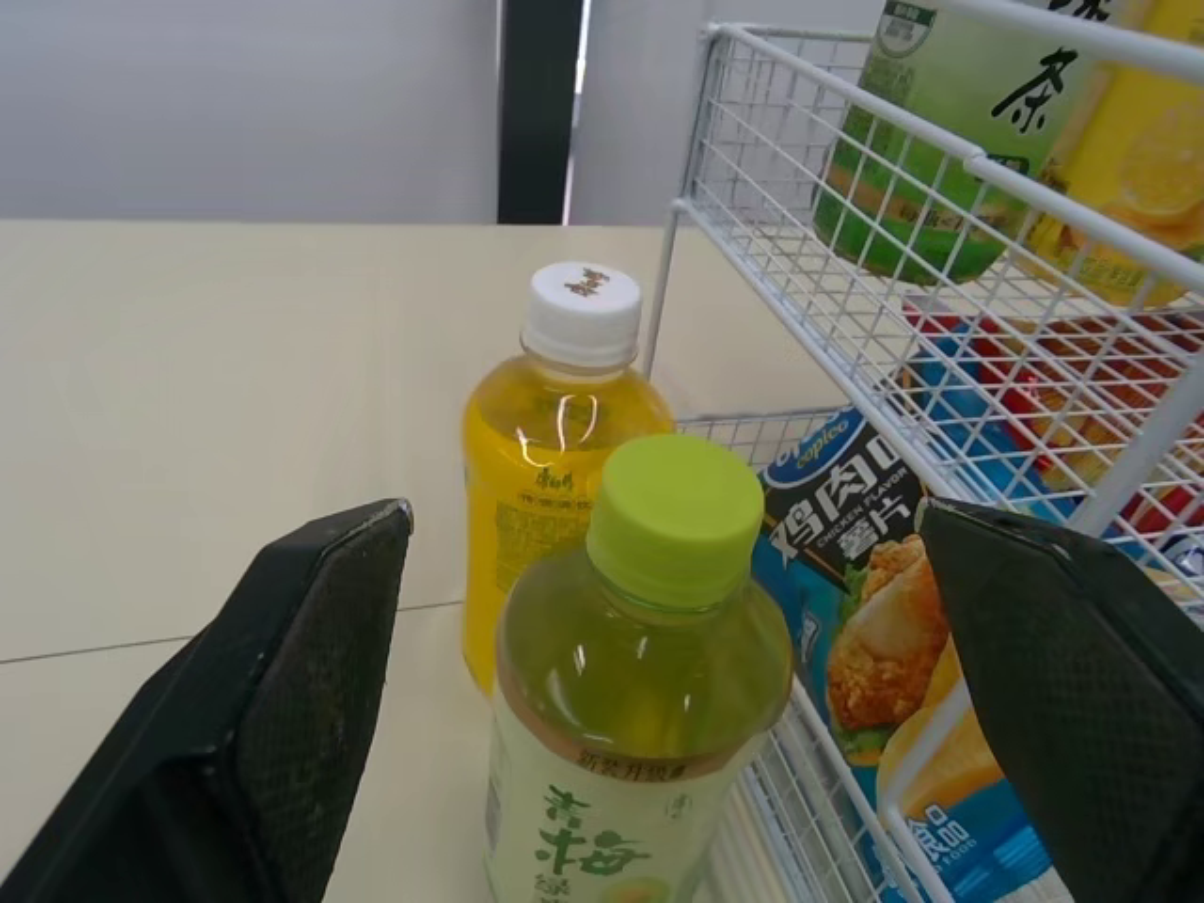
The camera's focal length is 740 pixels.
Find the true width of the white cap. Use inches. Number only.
1.1
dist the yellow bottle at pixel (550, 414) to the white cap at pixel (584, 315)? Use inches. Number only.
1.2
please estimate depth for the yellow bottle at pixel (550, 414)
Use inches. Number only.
7.7
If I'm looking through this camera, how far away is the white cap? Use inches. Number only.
7.1
